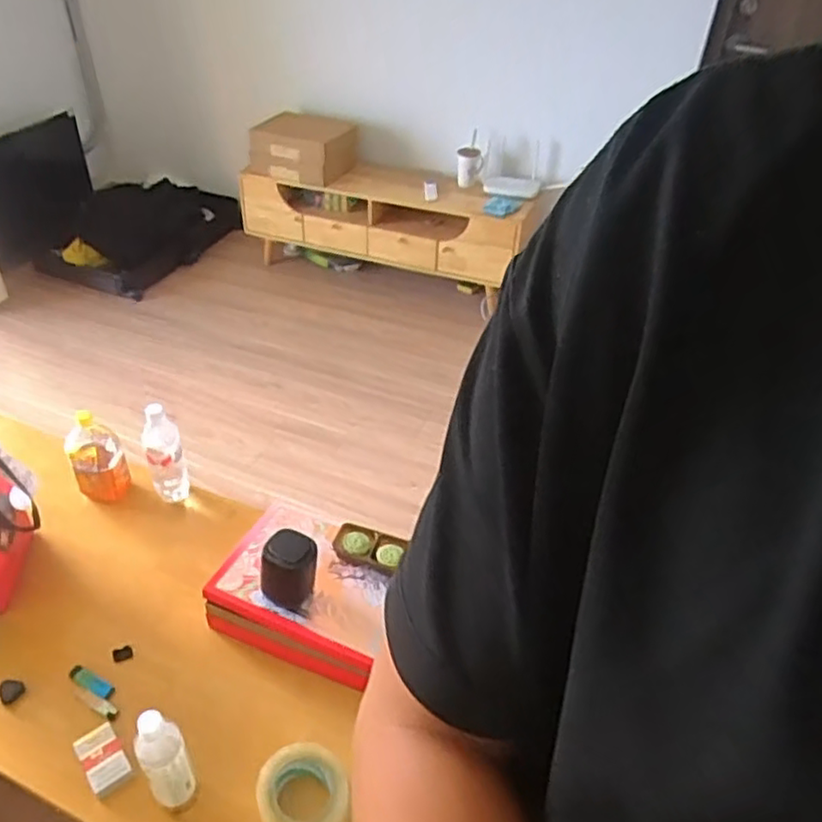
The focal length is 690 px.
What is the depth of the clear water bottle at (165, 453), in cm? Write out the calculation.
Edge pixels: (152, 403), (175, 503)
True size ≈ 20.3 cm
Size in the image = √((175 - 152)² + (503 - 403)²) = 103 px
Depth = focal length × true size / size in the image = 690 × 20.3 / 103 = 136.0 cm
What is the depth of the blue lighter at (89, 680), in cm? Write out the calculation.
Edge pixels: (70, 670), (113, 694)
True size ≈ 8.0 cm
Size in the image = √((113 - 70)² + (694 - 670)²) = 49 px
Depth = focal length × true size / size in the image = 690 × 8.0 / 49 = 112.7 cm
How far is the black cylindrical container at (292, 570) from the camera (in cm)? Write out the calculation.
Edge pixels: (290, 528), (290, 611)
True size ≈ 13.3 cm
Size in the image = 611 - 528 = 83 px
Depth = focal length × true size / size in the image = 690 × 13.3 / 83 = 110.6 cm
